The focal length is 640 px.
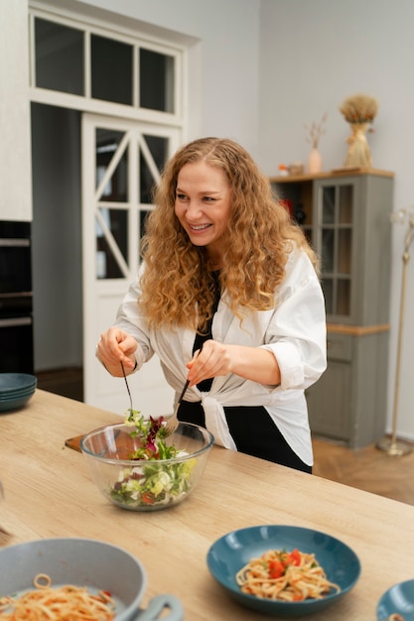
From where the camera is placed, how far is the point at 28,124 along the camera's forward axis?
12.3ft

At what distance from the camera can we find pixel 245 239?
1.83 m

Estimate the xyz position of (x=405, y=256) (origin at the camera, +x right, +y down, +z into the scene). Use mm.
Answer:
(1372, -374, 4391)

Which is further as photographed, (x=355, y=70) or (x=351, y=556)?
(x=355, y=70)

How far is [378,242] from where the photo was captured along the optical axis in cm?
454

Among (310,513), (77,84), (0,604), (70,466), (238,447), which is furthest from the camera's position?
(77,84)

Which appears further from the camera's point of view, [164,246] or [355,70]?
[355,70]

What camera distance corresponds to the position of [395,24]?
180 inches

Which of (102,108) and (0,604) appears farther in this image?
(102,108)

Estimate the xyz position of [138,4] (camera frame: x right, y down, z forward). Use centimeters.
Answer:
(-50, -222, 461)

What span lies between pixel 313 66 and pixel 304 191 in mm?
996

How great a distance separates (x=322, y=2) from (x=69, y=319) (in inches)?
163

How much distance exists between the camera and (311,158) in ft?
16.1

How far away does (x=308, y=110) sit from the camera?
17.0ft

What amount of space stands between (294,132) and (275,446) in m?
3.96

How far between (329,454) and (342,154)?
2308 millimetres

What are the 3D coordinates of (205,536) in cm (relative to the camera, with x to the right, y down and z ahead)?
(0, 43, 120)

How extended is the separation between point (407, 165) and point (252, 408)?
10.9 ft

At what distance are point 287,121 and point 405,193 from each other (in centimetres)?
130

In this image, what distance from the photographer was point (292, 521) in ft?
4.14

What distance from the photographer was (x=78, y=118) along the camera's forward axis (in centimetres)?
721

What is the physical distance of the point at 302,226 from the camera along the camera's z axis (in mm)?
4934

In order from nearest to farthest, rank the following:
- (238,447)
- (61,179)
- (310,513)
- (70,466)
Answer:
(310,513) → (70,466) → (238,447) → (61,179)
